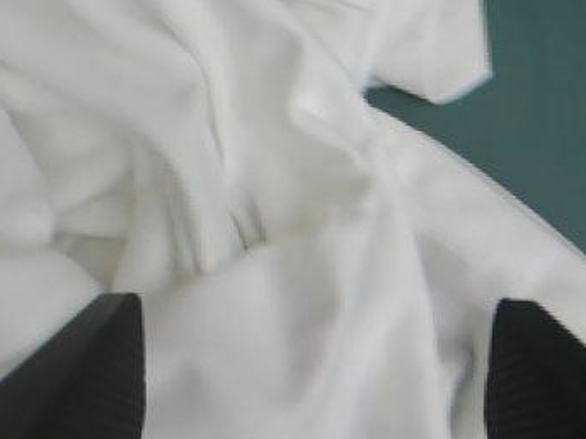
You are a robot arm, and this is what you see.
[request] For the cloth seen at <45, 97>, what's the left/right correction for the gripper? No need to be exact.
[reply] About 8 centimeters left.
